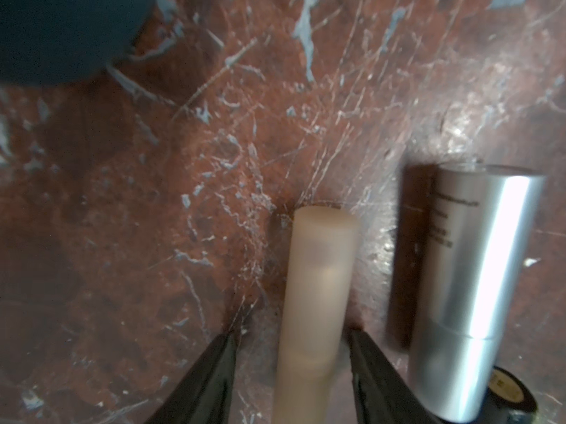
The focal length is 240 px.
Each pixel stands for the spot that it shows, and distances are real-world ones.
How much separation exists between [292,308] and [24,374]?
131mm

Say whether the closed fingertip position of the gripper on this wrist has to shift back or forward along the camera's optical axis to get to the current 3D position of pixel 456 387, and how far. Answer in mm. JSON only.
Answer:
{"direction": "back", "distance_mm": 23}

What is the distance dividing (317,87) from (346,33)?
0.015m

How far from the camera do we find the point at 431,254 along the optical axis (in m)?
0.070

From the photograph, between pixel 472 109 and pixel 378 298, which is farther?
pixel 378 298

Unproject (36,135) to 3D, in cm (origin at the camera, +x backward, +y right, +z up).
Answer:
(-7.9, -7.9, 2.3)

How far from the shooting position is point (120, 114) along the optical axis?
75 millimetres

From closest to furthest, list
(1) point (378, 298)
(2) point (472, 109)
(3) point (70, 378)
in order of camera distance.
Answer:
(2) point (472, 109) → (1) point (378, 298) → (3) point (70, 378)

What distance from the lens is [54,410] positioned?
0.117m

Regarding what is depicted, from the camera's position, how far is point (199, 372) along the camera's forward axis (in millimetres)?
73

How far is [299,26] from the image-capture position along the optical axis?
2.56 inches

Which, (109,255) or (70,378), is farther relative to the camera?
(70,378)

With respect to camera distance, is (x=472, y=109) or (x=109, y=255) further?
(x=109, y=255)

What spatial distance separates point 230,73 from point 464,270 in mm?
84

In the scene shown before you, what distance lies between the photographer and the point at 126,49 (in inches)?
2.74

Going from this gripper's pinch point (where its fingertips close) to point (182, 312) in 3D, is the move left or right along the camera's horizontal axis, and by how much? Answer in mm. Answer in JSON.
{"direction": "left", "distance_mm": 43}

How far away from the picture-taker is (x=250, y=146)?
2.96 inches

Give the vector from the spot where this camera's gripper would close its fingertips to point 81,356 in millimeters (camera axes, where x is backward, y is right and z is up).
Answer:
(-11, -91, -9)

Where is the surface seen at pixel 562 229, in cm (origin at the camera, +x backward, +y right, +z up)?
(-7.6, 9.4, -0.5)

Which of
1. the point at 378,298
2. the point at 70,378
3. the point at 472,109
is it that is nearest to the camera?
the point at 472,109

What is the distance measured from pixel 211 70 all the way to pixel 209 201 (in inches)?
1.47

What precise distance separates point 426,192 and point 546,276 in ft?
0.181

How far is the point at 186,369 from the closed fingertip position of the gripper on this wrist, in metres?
0.048

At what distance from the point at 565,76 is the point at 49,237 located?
0.172m

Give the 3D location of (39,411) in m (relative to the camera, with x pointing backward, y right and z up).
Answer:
(-0.118, -0.116, -0.090)

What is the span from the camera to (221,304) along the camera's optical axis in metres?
0.094

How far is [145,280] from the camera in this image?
0.092 metres
